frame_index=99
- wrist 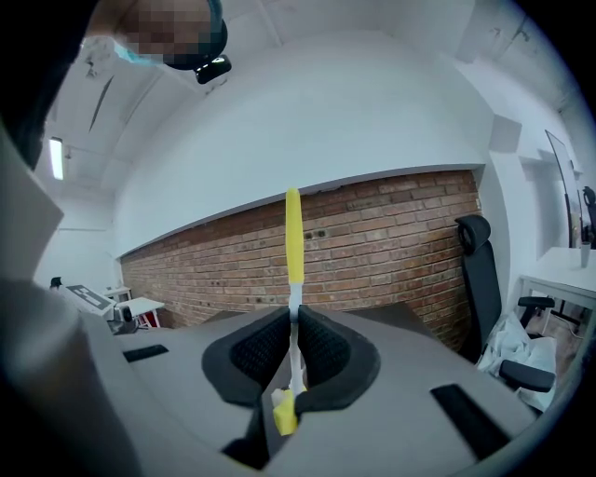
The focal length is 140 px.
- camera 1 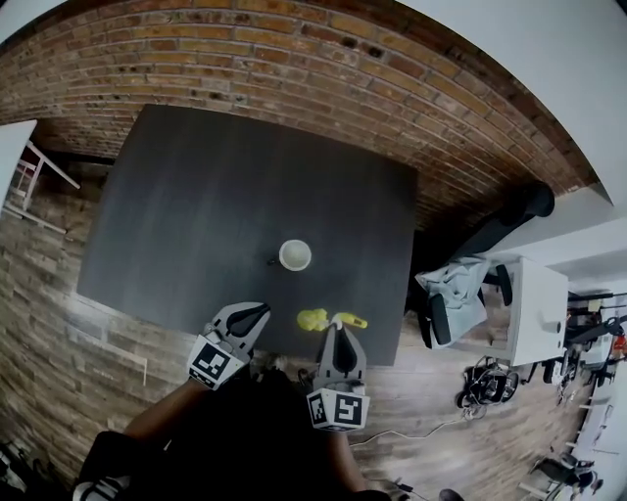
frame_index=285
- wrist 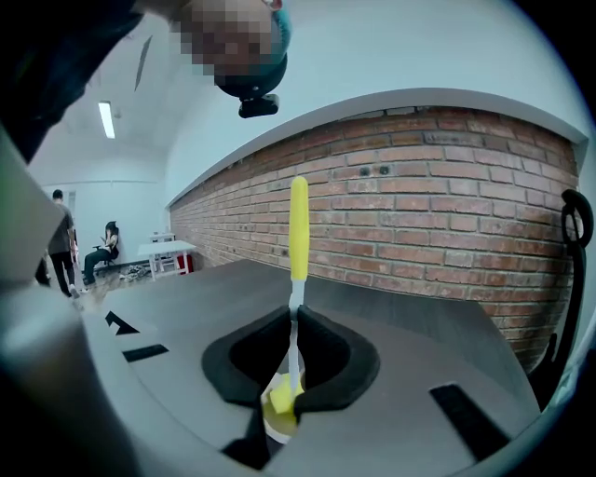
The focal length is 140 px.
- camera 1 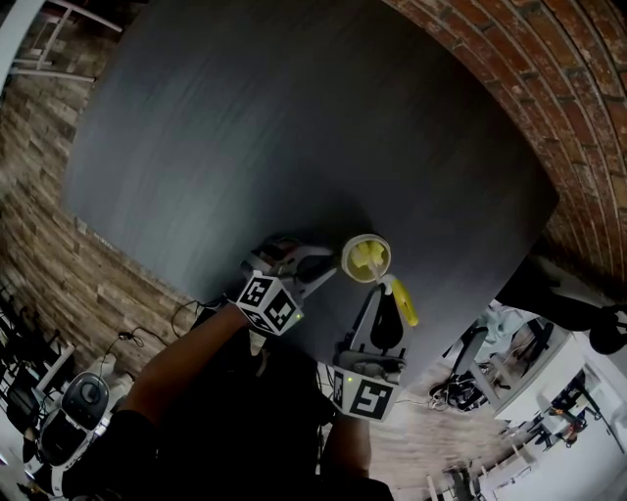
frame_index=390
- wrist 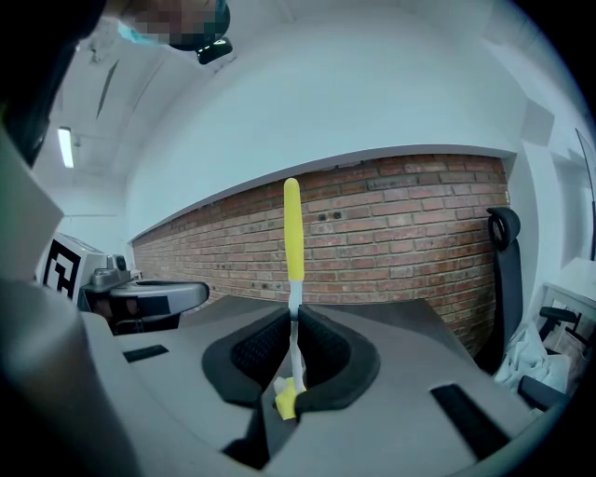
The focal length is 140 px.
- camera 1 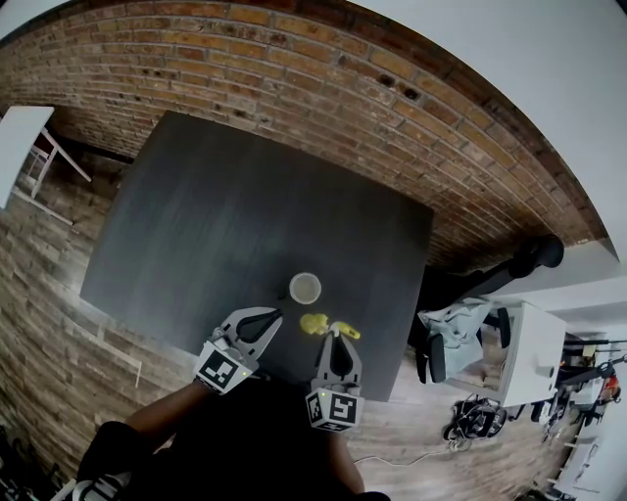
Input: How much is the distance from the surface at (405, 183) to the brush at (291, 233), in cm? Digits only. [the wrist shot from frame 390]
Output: 68.0
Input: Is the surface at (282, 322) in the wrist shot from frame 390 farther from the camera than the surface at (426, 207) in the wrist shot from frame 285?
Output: No.
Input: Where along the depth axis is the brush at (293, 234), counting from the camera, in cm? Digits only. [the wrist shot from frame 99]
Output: 11.9
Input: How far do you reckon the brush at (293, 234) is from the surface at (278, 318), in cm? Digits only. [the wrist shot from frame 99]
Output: 6.7
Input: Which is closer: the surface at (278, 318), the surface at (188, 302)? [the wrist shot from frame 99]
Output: surface at (278, 318)
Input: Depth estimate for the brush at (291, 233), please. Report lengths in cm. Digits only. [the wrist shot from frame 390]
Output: 11.3
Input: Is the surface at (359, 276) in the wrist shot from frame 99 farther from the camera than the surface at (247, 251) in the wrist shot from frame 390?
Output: No.
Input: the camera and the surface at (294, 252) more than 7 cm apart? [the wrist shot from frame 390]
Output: Yes.
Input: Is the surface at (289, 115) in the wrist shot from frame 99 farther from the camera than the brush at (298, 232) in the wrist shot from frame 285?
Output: Yes.
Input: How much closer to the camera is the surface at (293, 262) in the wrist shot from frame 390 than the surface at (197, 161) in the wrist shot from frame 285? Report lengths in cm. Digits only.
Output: 91.4
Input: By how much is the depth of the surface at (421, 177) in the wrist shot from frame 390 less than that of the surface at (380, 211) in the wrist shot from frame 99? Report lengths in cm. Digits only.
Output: 17.2
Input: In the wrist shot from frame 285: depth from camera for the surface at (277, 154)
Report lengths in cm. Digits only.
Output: 68.6
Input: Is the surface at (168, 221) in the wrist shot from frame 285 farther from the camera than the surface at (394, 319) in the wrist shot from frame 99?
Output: Yes.
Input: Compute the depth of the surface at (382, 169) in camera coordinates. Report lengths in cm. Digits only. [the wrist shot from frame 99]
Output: 53.7
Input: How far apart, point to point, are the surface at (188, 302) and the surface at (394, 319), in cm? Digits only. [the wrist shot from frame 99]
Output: 154.8
